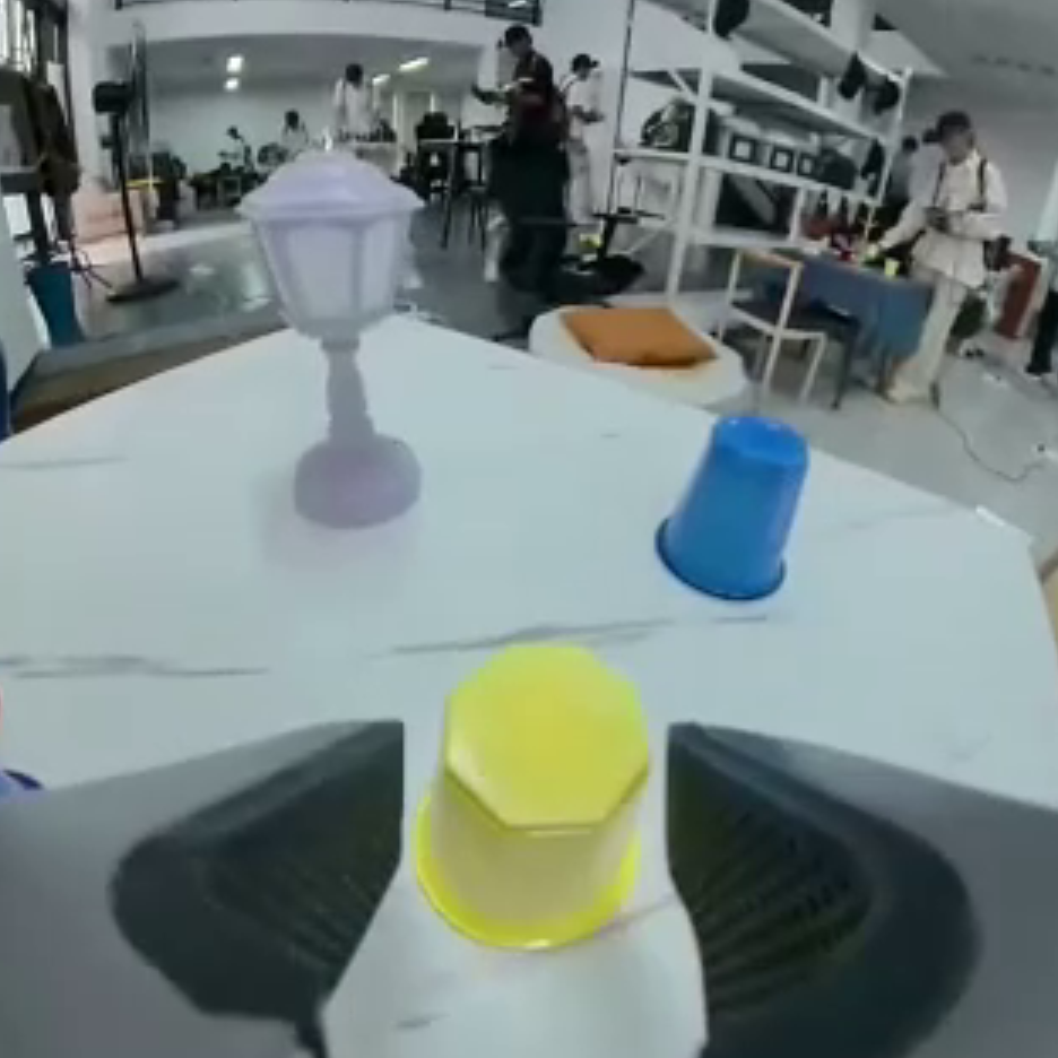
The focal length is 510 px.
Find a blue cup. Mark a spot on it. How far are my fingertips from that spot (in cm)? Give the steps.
Where the fingertips would meet: at (497, 716), depth ≈ 10.7 cm
Blue cup: at (727, 534), depth ≈ 24.0 cm
Ahead = object depth − fingertip depth = 24.0 − 10.7 = 13.3 cm
Right of the fingertips ≈ 10.4 cm
Down from the fingertips ≈ -2.5 cm
Straight-line distance = √(ahead² + right² + down²) = √(13.3² + 10.4² + (-2.5)²) = 17.1 cm
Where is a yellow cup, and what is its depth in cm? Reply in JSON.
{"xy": [523, 832], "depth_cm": 10.6}
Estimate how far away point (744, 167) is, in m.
2.33
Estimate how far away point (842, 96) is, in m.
2.31
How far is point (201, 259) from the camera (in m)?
2.98
